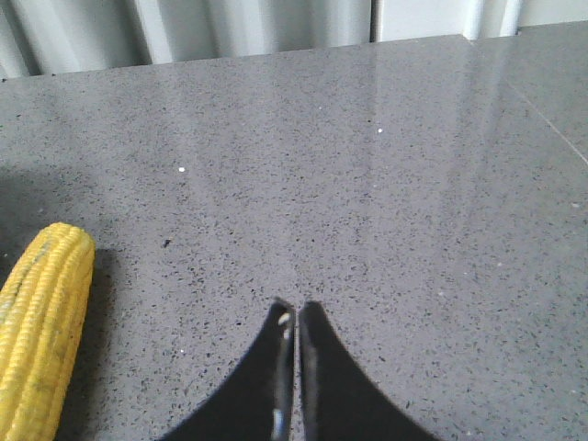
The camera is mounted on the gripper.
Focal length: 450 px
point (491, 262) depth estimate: 31 centimeters.
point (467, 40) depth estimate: 59 centimeters.
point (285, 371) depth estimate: 8 centimeters.
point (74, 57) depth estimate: 59 centimeters.
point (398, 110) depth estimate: 47 centimeters.
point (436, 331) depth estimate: 27 centimeters.
